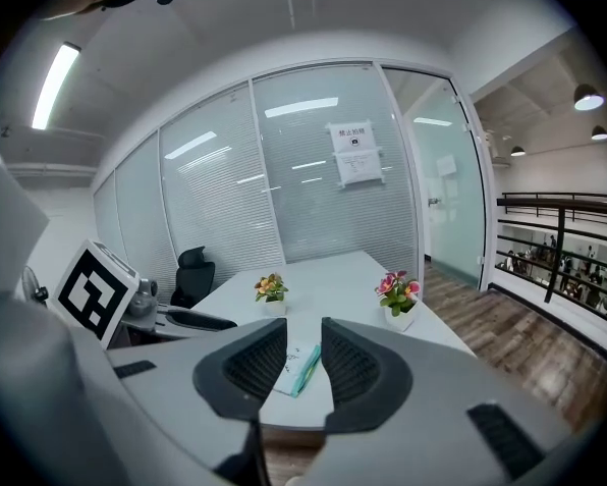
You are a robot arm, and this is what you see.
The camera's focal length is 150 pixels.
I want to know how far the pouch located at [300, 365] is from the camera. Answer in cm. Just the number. 30.2
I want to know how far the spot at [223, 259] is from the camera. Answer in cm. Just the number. 121.1
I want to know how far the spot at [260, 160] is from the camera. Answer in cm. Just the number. 106.0
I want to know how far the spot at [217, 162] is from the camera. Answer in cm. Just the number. 108.2
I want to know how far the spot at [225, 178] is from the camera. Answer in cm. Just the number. 110.0
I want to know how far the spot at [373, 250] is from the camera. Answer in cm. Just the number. 112.0
